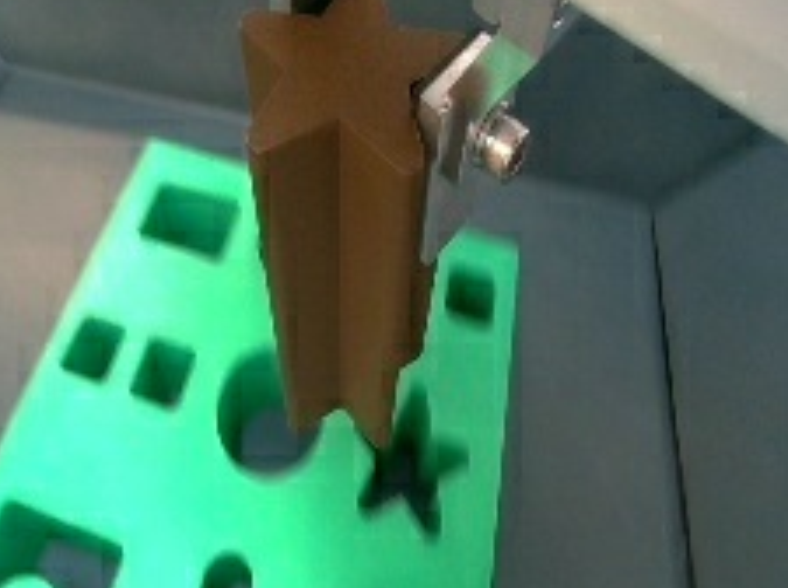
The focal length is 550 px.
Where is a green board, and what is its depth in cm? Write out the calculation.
Location: (215, 561)
Opposite edges: (14, 410), (491, 550)
Span in pixels = sqrt((491 - 14)^2 + (550 - 410)^2) = 497 px
True span ≈ 23.4 cm
Depth = focal length * true span / span in pixels = 550 * 23.4 / 497 = 25.9 cm
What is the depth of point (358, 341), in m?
0.158
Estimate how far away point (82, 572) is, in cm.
27.7
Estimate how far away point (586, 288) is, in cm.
37.2
